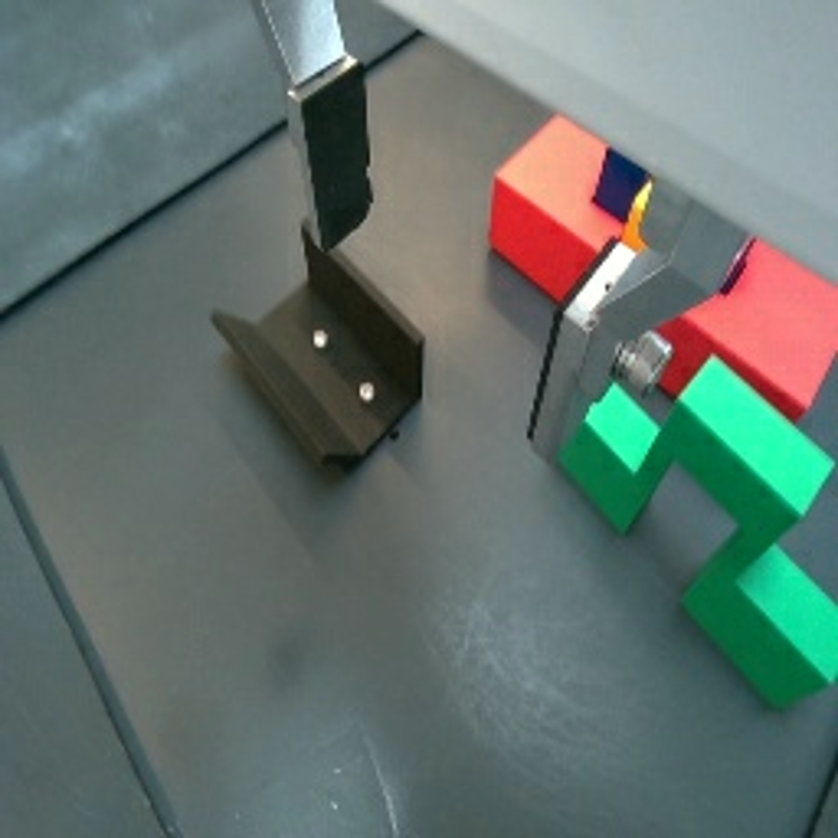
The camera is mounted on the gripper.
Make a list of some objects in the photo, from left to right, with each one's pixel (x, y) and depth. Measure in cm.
black metal bracket: [338, 364], 36.7 cm
red block: [548, 224], 36.4 cm
blue block: [620, 181], 34.4 cm
yellow block: [633, 234], 33.5 cm
green zigzag block: [764, 613], 25.0 cm
red block: [777, 325], 31.4 cm

